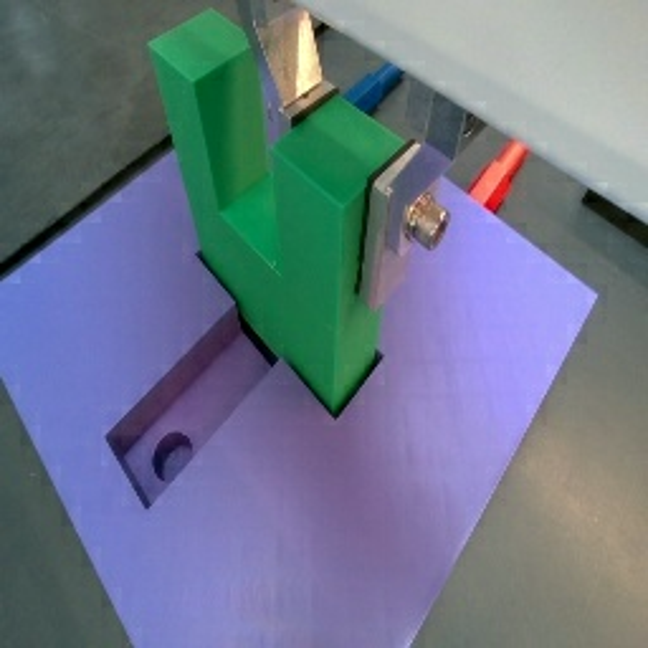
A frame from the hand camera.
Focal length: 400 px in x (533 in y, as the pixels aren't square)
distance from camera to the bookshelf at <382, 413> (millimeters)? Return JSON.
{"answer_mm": null}
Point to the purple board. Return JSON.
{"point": [469, 444]}
